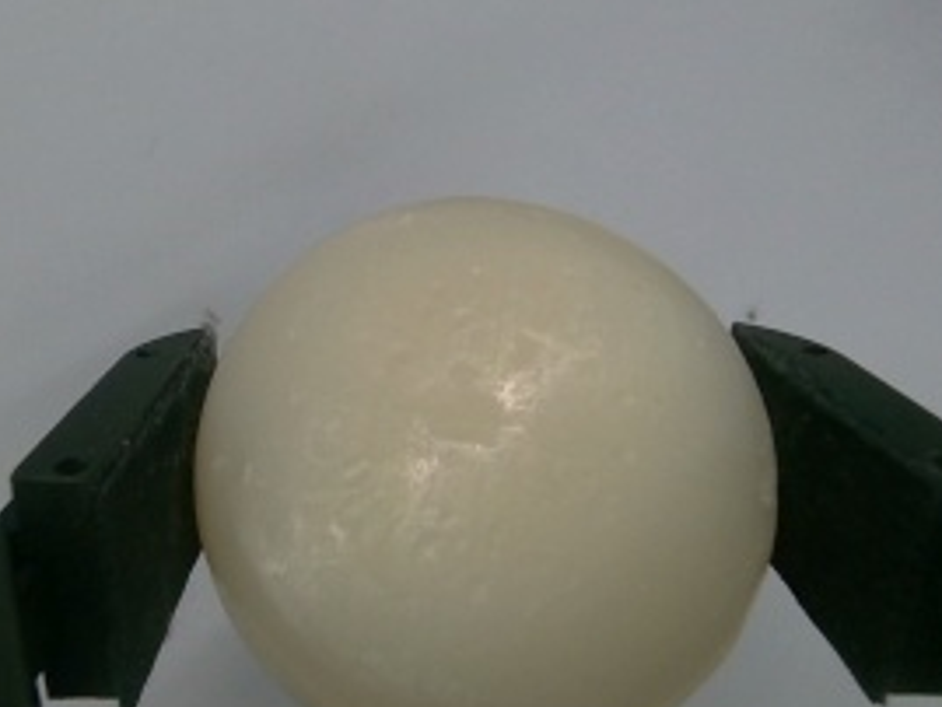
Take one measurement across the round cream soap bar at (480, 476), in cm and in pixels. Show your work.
Physical size: about 6.1 cm
Opposite edges: (197, 476), (772, 476)
Size in pixels = 772 - 197 = 575 px
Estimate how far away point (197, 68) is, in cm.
22.8
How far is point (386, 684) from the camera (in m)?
0.07
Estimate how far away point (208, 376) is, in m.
0.09
